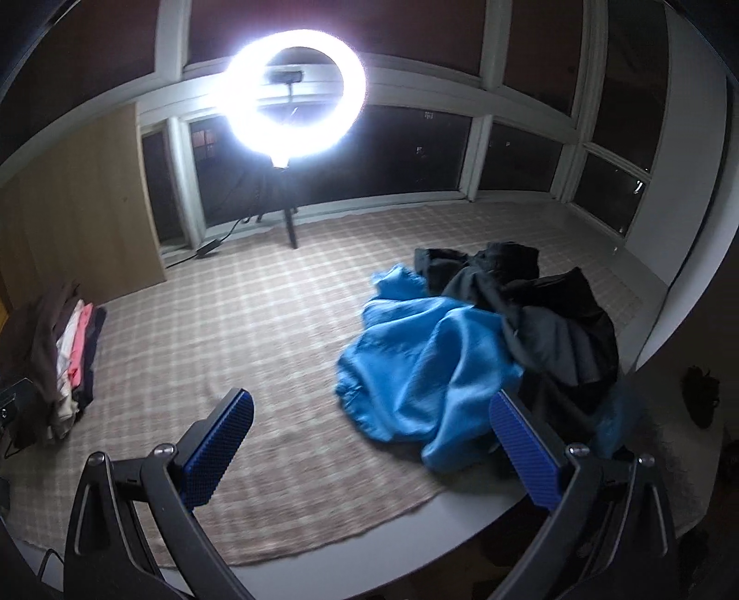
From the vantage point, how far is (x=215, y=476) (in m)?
0.065

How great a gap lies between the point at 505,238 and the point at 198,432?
90.0 cm

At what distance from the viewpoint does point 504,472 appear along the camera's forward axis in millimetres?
298

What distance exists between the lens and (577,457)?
0.055m

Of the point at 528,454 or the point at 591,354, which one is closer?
the point at 528,454

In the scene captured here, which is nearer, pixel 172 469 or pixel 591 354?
pixel 172 469

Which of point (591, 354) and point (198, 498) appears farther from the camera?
point (591, 354)

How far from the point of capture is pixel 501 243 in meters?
0.500

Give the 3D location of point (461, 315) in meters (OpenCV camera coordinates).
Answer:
(0.106, 0.006, 0.323)

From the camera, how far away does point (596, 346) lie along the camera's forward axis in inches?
12.33

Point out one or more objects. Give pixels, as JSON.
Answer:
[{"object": "crumpled bright blue garment", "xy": [416, 365]}, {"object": "checked cloth", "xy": [259, 333]}]

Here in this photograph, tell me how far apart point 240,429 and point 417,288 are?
0.417 m

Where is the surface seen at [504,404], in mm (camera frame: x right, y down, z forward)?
(50, 35, 94)

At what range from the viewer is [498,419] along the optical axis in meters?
0.098

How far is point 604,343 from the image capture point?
0.312m

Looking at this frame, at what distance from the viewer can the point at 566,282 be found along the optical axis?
0.381m

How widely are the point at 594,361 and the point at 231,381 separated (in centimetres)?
52.0

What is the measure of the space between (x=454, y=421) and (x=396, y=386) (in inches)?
3.66
